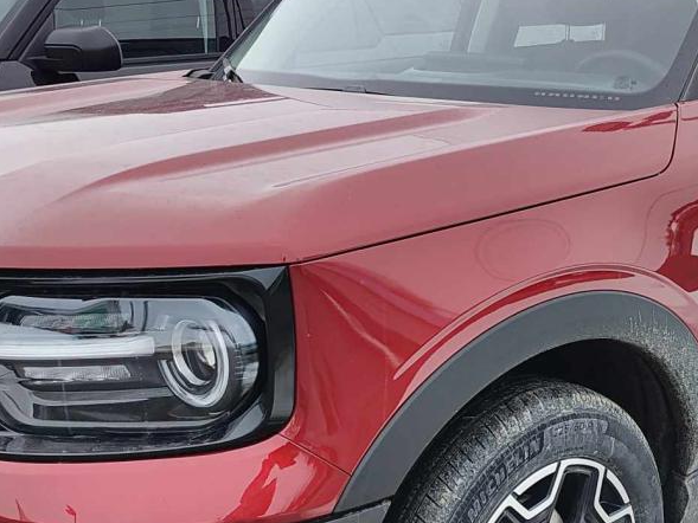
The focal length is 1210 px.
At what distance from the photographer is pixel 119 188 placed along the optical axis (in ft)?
6.52

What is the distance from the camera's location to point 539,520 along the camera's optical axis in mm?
2248

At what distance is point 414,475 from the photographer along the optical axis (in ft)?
6.83

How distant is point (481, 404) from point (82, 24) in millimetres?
3644

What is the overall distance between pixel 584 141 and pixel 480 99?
44 centimetres

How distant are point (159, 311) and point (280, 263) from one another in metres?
0.20

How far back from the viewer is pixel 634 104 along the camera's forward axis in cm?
253

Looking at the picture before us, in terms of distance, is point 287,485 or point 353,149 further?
point 353,149

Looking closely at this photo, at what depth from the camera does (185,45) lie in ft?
18.6

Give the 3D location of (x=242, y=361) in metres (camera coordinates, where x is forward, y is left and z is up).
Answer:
(1.84, 0.16, -0.15)

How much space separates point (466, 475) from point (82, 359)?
2.23 feet

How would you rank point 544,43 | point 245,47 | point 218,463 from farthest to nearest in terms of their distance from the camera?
point 245,47
point 544,43
point 218,463

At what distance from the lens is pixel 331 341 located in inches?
73.4

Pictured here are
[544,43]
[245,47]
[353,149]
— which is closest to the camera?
[353,149]

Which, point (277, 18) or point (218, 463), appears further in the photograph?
point (277, 18)

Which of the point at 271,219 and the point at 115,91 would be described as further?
the point at 115,91

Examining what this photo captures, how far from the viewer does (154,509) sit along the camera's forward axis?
181cm

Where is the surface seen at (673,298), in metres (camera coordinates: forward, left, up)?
(2.42, -0.66, -0.08)

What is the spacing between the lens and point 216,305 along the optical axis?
1853 mm

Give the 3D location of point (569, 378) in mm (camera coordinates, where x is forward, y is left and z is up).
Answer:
(2515, -466, -246)

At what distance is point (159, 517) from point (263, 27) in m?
2.11

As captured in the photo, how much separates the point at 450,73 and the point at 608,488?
1.08 meters

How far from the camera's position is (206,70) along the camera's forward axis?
357cm
